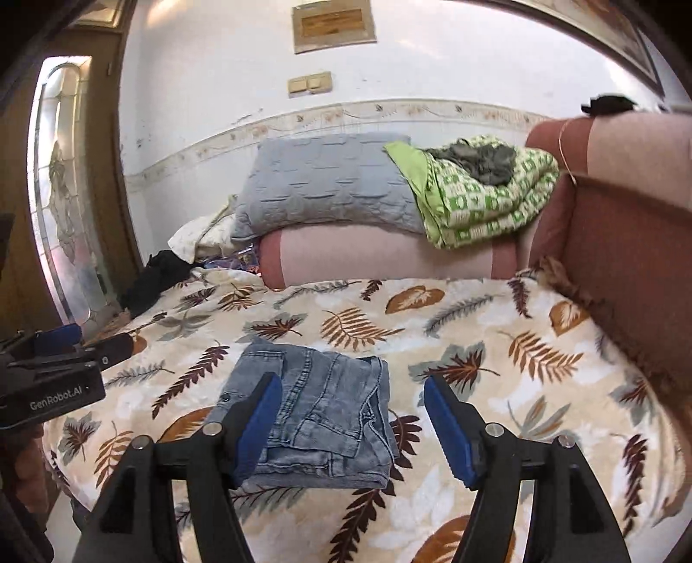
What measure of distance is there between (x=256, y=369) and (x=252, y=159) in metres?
0.924

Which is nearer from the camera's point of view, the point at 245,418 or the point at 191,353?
the point at 245,418

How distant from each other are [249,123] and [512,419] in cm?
124.7

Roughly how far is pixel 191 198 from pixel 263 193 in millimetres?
589

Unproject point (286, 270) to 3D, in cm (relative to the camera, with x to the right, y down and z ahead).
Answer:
(-19.8, -10.6, 79.9)

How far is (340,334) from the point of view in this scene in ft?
1.769

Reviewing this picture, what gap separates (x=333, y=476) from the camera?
0.244 m

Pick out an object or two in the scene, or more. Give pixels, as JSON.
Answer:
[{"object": "wall", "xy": [433, 78]}]

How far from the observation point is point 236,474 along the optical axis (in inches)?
2.55

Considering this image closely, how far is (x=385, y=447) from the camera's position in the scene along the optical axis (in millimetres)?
255

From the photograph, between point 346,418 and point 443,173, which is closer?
point 346,418

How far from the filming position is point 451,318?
54.7 centimetres

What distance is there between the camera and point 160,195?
102.7cm

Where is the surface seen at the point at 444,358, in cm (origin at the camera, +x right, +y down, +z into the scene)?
(16.3, 9.3, 43.7)

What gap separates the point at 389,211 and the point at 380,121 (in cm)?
44.7

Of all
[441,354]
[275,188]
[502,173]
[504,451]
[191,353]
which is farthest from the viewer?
[275,188]

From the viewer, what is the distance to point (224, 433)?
0.246ft

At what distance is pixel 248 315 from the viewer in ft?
2.119
